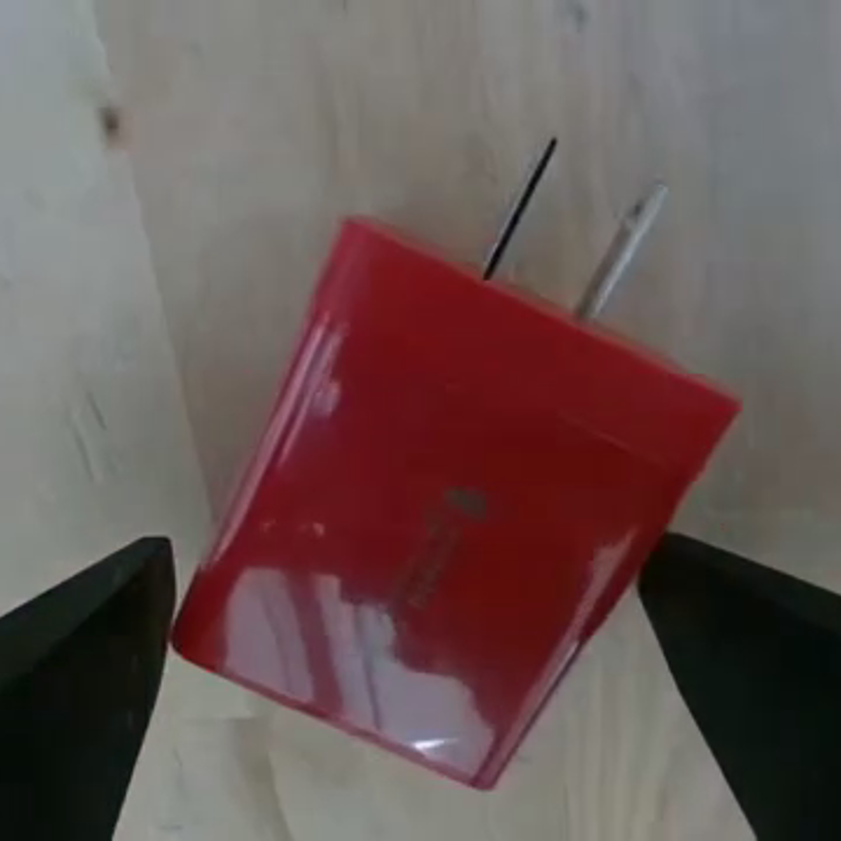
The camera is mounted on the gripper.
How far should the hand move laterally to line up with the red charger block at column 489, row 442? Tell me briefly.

Something like 0.007 m to the right.

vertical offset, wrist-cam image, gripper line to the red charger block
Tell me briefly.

Should be 0.025 m up.

